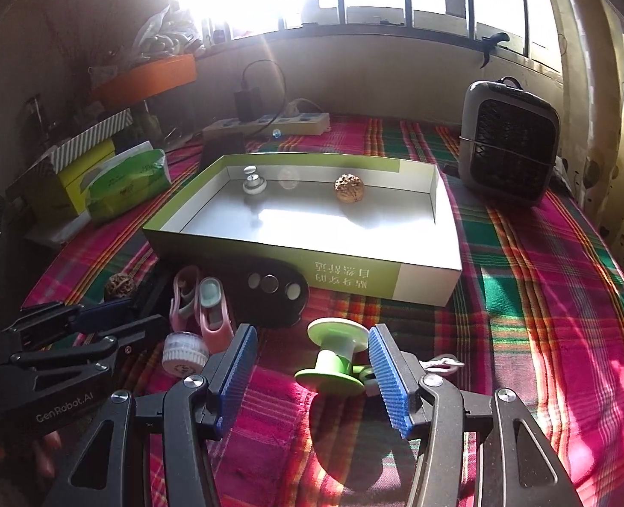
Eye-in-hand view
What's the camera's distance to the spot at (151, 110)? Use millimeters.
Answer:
432 millimeters or so.
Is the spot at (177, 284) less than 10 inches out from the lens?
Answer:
yes
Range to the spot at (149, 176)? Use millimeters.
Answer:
It's about 284 millimeters away.
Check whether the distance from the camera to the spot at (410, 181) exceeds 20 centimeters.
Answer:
yes
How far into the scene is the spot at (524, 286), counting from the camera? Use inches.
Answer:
Approximately 6.1 inches.
